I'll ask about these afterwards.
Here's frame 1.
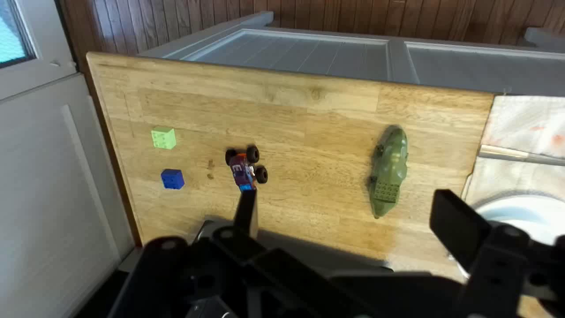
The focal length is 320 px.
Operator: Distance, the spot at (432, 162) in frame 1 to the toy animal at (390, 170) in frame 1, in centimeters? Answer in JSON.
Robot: {"answer_cm": 8.3}
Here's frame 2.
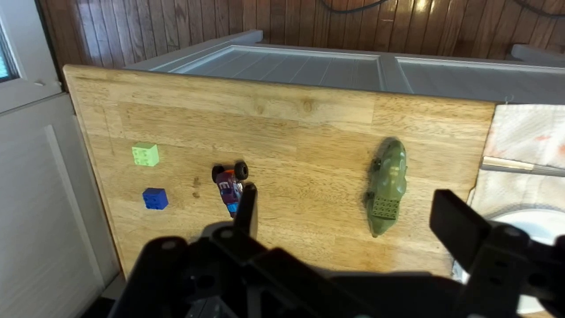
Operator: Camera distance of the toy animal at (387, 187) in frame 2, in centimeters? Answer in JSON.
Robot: {"answer_cm": 40.0}
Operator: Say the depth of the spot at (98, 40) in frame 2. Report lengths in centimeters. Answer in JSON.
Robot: {"answer_cm": 148.8}
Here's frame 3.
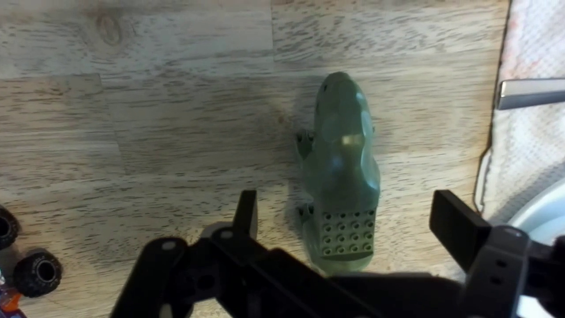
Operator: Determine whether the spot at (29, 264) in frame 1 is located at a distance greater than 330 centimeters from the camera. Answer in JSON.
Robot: {"answer": false}
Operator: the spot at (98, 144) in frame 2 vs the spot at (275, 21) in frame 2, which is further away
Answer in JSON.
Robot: {"answer": "spot at (275, 21) in frame 2"}
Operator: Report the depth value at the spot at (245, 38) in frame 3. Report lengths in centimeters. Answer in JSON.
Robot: {"answer_cm": 18.0}
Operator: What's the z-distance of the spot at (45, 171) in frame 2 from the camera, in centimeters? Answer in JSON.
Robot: {"answer_cm": 160.3}
